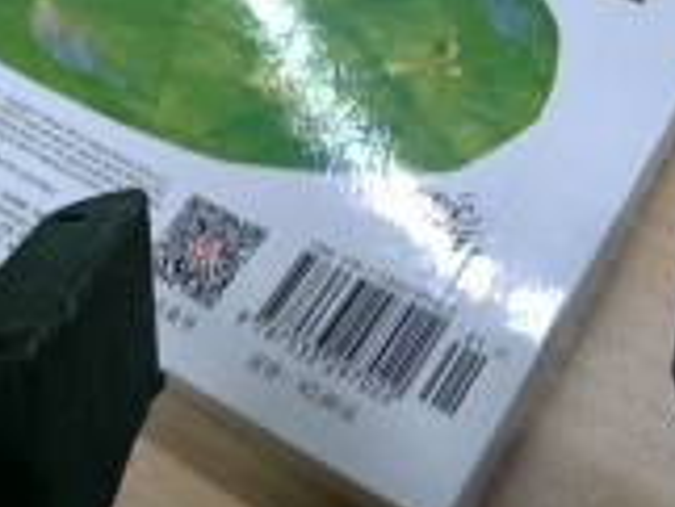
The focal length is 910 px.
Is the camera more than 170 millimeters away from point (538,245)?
no
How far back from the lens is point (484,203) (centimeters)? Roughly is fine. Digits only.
12
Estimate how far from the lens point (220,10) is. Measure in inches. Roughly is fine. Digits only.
6
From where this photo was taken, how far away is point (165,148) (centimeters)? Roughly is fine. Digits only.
13
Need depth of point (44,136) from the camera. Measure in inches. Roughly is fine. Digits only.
6
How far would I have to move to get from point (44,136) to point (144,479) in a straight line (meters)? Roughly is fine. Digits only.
0.06
